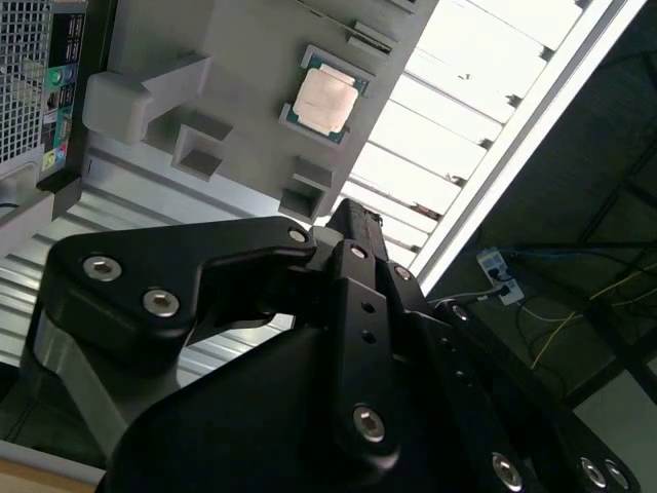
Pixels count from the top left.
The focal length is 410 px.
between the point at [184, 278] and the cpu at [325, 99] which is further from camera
cpu at [325, 99]
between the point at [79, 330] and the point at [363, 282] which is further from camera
point at [363, 282]
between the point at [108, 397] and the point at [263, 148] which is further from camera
point at [263, 148]
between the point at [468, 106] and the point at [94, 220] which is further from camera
point at [94, 220]
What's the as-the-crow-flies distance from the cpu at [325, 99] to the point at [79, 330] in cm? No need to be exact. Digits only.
28
